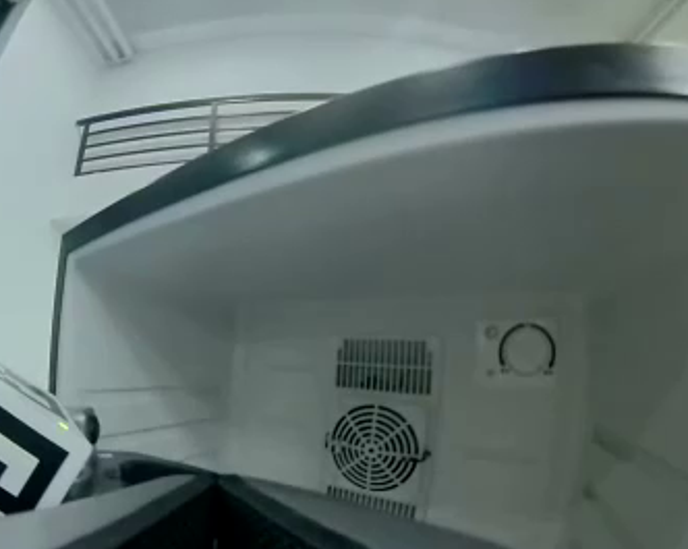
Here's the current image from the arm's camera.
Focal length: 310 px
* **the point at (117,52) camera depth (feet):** 9.7
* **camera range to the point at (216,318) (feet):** 1.0
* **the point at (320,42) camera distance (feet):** 11.5
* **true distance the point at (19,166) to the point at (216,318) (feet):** 10.5
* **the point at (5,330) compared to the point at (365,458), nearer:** point at (365,458)
